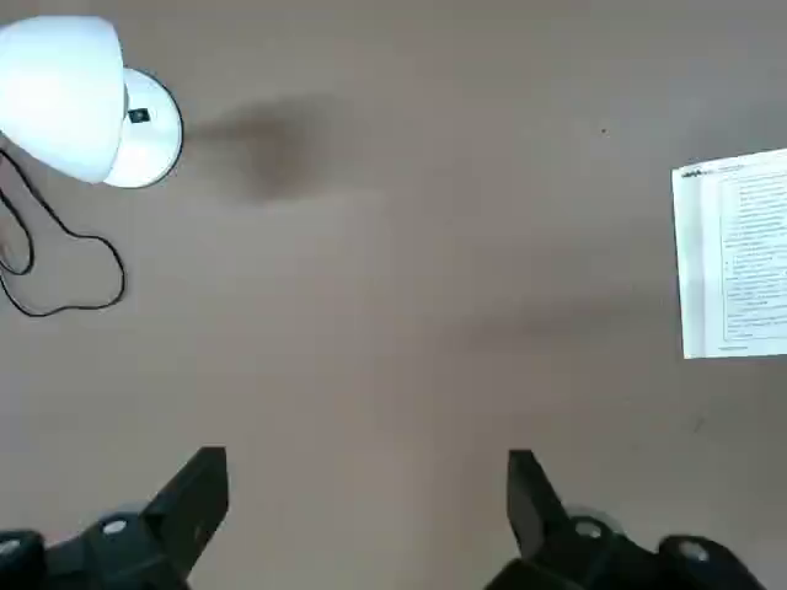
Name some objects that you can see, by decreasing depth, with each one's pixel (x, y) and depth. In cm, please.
1. white paper sheet: [731, 214], 55.6 cm
2. white lamp: [69, 100], 30.4 cm

